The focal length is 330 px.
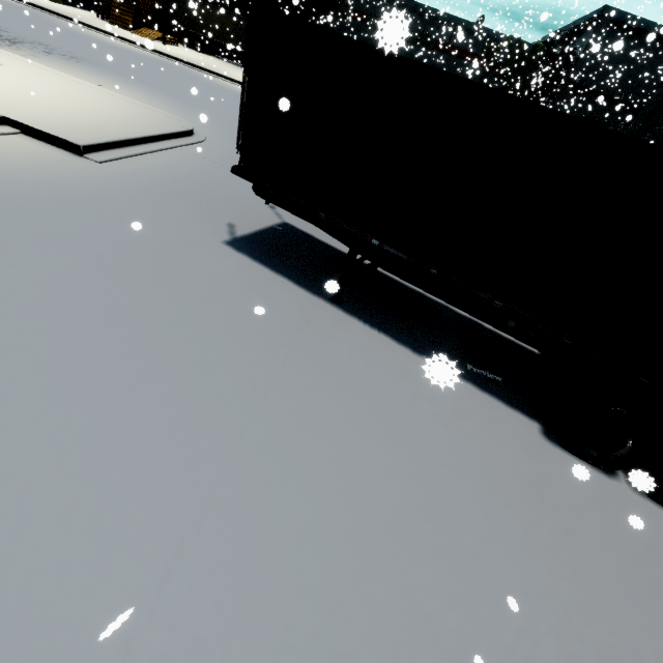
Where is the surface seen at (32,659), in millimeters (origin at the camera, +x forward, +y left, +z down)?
(2098, 1891, 2075)

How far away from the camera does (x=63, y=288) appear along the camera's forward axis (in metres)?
4.54

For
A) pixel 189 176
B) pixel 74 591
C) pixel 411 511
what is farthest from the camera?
pixel 189 176

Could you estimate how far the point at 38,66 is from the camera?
1174 cm

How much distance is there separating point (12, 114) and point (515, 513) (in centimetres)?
1281

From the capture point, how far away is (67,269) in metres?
4.84

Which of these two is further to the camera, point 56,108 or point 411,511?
point 56,108

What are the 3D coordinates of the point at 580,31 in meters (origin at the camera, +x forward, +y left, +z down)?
(43.25, -32.51, -39.13)

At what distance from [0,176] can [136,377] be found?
577 centimetres

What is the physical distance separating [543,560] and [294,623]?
2.72m

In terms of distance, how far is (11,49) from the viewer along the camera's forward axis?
537 inches

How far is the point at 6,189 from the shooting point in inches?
234

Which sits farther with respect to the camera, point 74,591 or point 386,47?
point 74,591

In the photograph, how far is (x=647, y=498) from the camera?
4.64 meters

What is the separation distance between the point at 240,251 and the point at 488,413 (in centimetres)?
531

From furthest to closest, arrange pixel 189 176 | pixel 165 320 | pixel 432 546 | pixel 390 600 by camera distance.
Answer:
pixel 189 176 > pixel 165 320 > pixel 432 546 > pixel 390 600

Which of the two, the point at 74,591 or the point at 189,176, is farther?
the point at 189,176

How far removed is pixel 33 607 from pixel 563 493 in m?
5.43

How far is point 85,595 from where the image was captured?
2379 mm

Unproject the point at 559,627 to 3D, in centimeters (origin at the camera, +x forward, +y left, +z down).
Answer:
(309, -213, 276)

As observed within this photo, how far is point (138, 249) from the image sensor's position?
5.71m

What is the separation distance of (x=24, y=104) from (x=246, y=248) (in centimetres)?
776

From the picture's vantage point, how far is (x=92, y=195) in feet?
21.8
